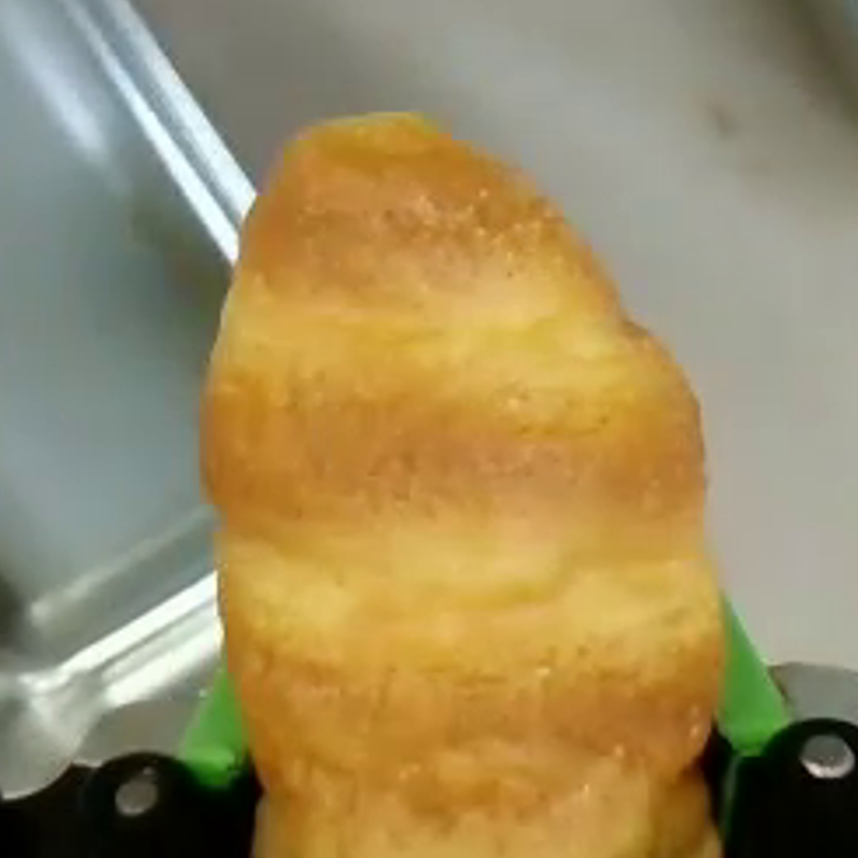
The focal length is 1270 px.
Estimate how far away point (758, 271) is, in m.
0.28
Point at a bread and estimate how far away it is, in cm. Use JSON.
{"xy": [464, 534], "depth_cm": 10.0}
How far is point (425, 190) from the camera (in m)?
0.11
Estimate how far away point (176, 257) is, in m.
0.26
